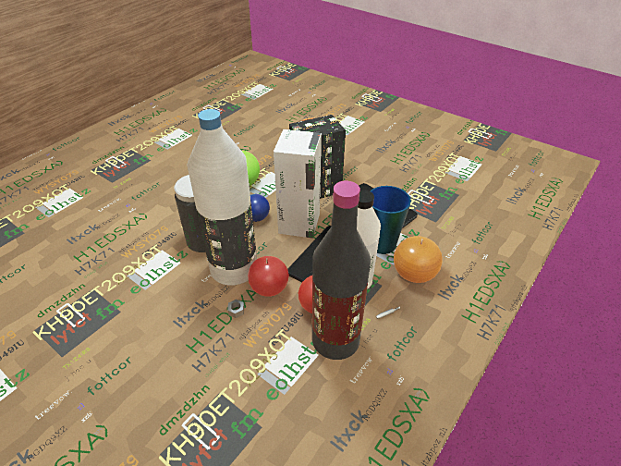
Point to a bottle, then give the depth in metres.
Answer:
[340,279], 0.582 metres

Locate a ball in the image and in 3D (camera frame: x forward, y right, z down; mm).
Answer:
(259, 207), at (901, -100, -50)

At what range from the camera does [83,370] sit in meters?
0.693

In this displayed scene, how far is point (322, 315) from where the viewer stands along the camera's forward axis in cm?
64.8

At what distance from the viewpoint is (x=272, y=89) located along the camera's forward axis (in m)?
1.363

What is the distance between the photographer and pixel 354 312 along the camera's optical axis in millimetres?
638

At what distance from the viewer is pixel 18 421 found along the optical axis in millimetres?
634

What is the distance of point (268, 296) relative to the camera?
78.2 cm

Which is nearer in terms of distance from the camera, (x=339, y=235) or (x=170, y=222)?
(x=339, y=235)

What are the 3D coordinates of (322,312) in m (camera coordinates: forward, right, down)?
(0.642, 0.017, 0.111)

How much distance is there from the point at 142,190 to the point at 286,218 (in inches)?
13.99

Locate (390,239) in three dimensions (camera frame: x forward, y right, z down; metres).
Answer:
(0.844, 0.145, 0.013)

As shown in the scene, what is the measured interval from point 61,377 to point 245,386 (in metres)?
0.279

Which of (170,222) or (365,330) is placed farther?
(170,222)

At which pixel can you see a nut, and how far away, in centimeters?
(237, 312), 75.7 centimeters

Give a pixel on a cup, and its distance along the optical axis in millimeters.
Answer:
[390,219], 801 millimeters

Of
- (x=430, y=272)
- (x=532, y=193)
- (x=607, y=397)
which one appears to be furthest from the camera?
(x=607, y=397)

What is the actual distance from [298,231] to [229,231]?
19.9cm

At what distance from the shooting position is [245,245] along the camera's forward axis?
2.519 ft

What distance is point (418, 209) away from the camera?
96.8 centimetres

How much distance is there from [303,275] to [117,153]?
608mm
